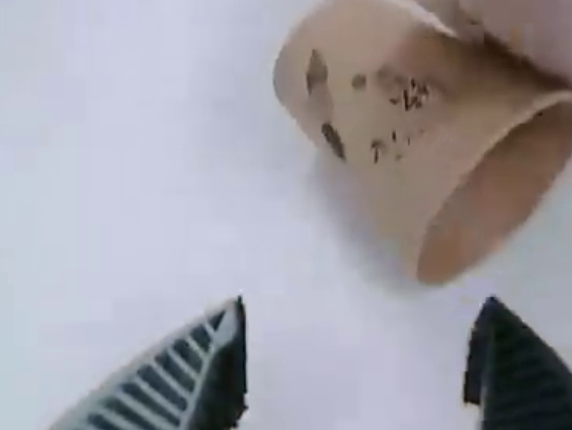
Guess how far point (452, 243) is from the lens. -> From the lens, point (452, 243) is about 9.6in away.
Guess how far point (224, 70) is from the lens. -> From the lens, point (224, 70) is about 11.5in away.
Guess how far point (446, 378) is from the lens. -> From the lens, point (446, 378) is about 9.9in away.
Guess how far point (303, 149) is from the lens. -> From the lens, point (303, 149) is about 10.9in away.
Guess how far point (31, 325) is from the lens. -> From the lens, point (31, 325) is about 13.6in away.
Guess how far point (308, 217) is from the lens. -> From the lens, point (308, 217) is about 10.8in away.
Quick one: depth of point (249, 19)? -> From the viewpoint of this photo, point (249, 19) is 11.2in away.
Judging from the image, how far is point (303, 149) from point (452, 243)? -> A string stretched from point (303, 149) to point (452, 243) would measure 2.7in.
